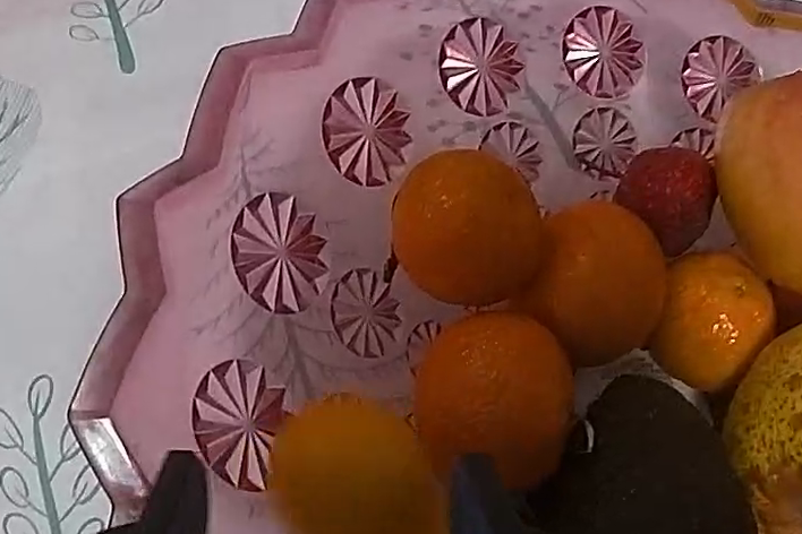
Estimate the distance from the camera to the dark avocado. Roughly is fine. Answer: 133 millimeters.
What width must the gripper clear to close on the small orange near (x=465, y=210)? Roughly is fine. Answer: 38 millimeters.
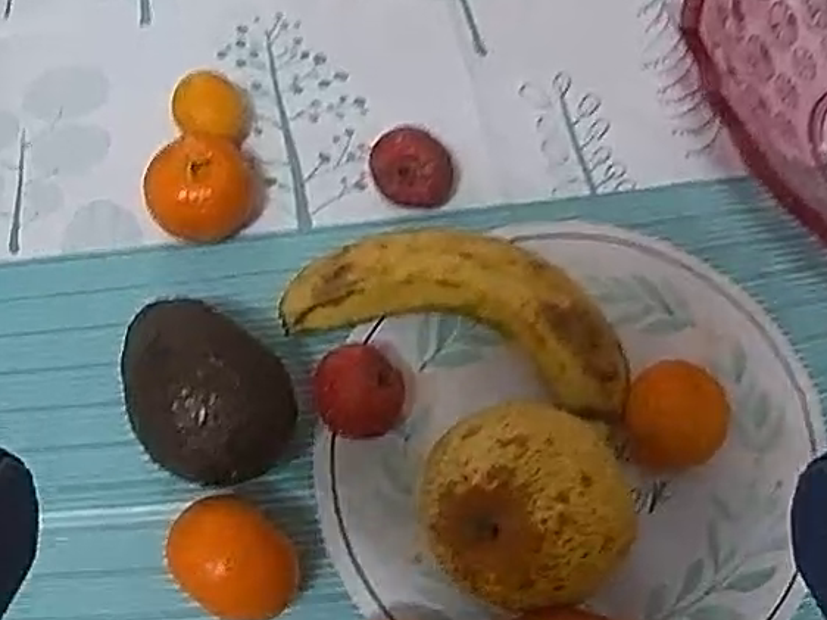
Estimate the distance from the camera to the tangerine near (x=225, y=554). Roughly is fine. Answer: 263 millimeters.
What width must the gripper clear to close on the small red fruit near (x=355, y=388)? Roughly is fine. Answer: 33 millimeters.
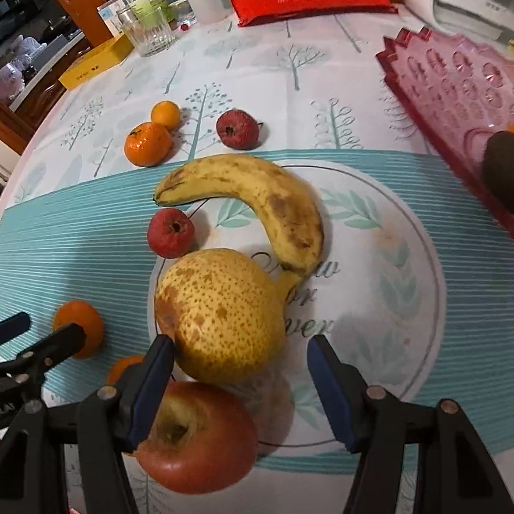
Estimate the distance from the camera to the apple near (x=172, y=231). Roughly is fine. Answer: 171 millimeters.
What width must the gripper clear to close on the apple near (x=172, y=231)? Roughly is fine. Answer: 33 millimeters.
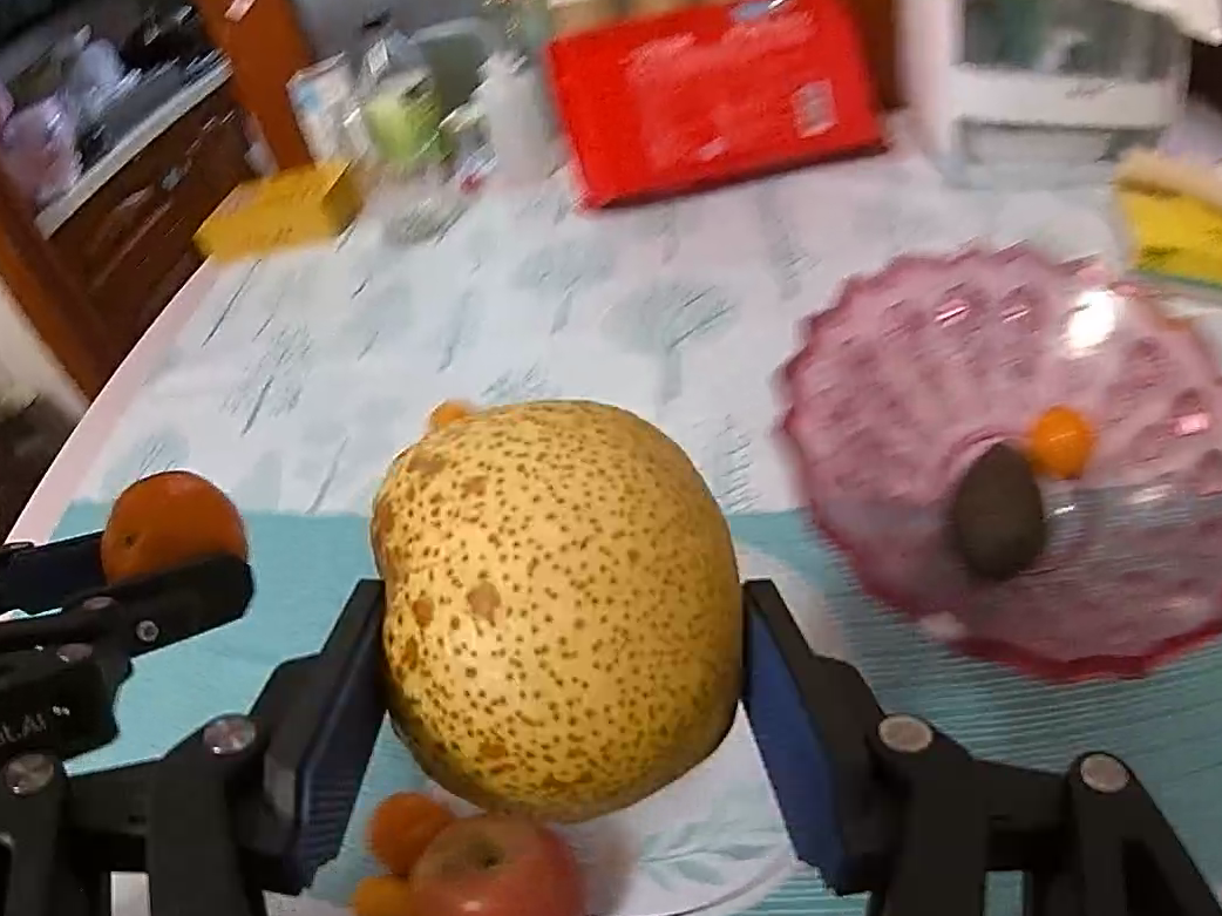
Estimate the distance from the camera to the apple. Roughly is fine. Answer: 216 millimeters.
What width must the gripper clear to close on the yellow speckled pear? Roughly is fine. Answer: 54 millimeters.
